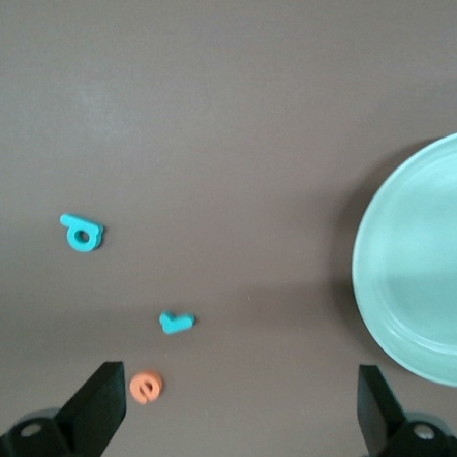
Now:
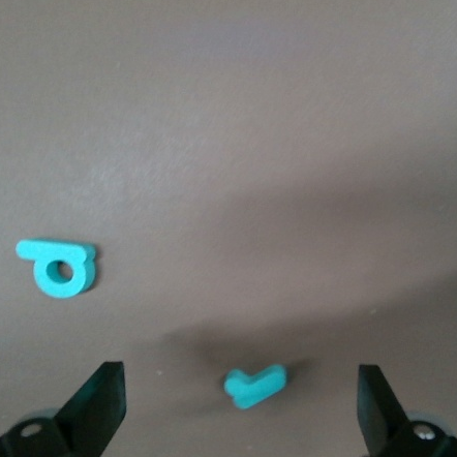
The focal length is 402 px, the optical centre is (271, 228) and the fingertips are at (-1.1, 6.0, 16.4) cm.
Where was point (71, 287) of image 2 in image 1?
[87, 246]
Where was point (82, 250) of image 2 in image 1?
[96, 228]
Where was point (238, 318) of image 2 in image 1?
[174, 283]
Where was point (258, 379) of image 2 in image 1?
[178, 319]
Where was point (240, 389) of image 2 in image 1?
[167, 322]
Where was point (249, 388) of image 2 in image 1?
[172, 323]
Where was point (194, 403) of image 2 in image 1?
[140, 325]
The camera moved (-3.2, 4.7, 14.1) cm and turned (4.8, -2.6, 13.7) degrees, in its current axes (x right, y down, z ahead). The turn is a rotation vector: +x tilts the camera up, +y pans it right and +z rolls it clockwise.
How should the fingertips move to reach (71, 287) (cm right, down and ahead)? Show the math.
Match in image 1: (87, 246)
Lens distortion: small
Without the rotation = (87, 246) rotated by (-4.8, 2.6, -13.7) degrees = (120, 320)
Parallax in x = 120 − 71 = 49 px
Pixels from centre = 120 − 271 = -151 px
Depth = (focal length × move right − pixels from centre × move ahead) / parallax = (402 × (-3.2) − (-151) × 14.1) / 49 = (-1286.4 − (-2129.1)) / 49 = 842.7 / 49 = 17.2 cm
Right of the camera = (x − centre x) × depth / focal length = (71 − 271) × 17.2 / 402 = -8.6 cm
Down from the camera = (y − centre y) × depth / focal length = (287 − 228) × 17.2 / 402 = 2.5 cm
From the fingertips = (right, down, depth) − fingertips = (-8.6, 2.5, 17.2) − (-1.1, 6.0, 16.4) = (-7.5, -3.5, 0.8) cm
Between the fingers? no
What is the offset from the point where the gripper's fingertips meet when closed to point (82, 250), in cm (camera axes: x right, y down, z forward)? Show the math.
Match in image 1: (96, 228)
Lens distortion: small
Without the rotation = (96, 228) rotated by (-4.8, 2.6, -13.7) degrees = (125, 300)
Parallax in y = 300 − 250 = 50 px
Pixels from centre = 300 − 228 = 72 px
Depth = (focal length × move down − pixels from centre × move ahead) / parallax = (402 × 4.7 − 72 × 14.1) / 50 = (1889.4 − 1015.2) / 50 = 874.2 / 50 = 17.5 cm
Right of the camera = (x − centre x) × depth / focal length = (82 − 271) × 17.5 / 402 = -8.2 cm
Down from the camera = (y − centre y) × depth / focal length = (250 − 228) × 17.5 / 402 = 1.0 cm
From the fingertips = (right, down, depth) − fingertips = (-8.2, 1.0, 17.5) − (-1.1, 6.0, 16.4) = (-7.1, -5.0, 1.1) cm
Between the fingers? no
